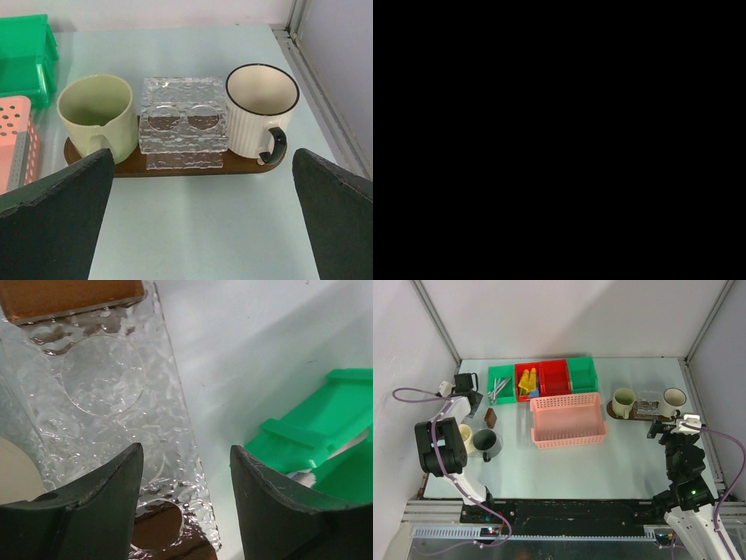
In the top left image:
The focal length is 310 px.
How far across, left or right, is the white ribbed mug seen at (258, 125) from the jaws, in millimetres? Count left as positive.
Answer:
-63
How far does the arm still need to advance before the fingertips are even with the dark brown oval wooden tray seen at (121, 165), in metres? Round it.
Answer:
0.12
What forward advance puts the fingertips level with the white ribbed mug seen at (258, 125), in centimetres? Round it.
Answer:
13
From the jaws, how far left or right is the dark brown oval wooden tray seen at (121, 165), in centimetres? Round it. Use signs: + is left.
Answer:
11
